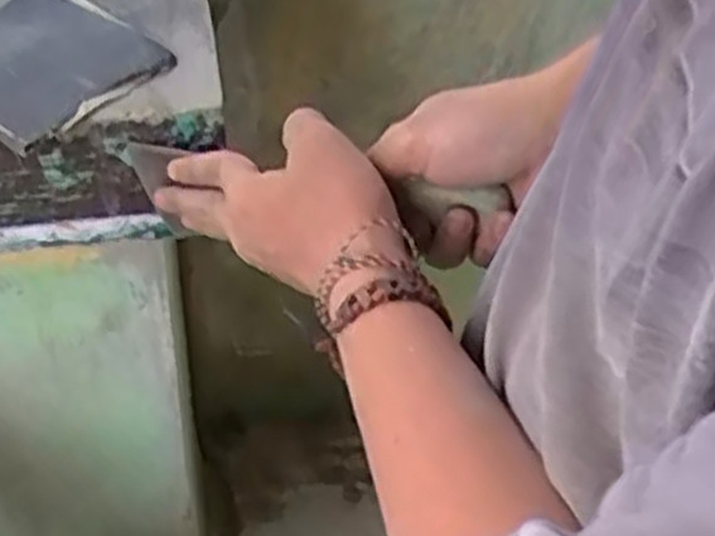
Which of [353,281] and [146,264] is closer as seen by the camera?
[353,281]

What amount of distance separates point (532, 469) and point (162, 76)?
319 mm

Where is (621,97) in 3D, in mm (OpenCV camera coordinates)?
(64, -42, 259)

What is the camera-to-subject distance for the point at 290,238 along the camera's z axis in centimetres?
43.9

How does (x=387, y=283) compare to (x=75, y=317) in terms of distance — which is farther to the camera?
(x=75, y=317)

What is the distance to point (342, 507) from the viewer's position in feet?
5.08

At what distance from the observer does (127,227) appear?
0.58m

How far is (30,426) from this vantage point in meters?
0.78

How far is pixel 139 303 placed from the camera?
2.221 feet

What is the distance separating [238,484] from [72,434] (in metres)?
0.68

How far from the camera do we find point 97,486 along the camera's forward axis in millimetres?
836

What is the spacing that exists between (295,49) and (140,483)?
519 millimetres

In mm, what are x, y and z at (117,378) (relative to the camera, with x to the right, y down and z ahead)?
(-186, 86, 735)

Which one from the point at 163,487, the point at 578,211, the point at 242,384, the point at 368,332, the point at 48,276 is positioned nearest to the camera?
the point at 578,211

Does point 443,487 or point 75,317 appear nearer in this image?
point 443,487

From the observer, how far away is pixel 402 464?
1.170 ft

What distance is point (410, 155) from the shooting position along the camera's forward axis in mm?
450

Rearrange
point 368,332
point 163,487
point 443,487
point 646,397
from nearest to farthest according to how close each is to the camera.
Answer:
point 646,397 < point 443,487 < point 368,332 < point 163,487

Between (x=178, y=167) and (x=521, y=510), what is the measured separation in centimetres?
27.0

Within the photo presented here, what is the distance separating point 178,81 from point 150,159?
49 millimetres

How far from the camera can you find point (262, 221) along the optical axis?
0.45 meters

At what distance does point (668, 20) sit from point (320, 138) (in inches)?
8.82

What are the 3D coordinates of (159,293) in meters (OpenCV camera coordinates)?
(-0.140, 0.018, 0.677)
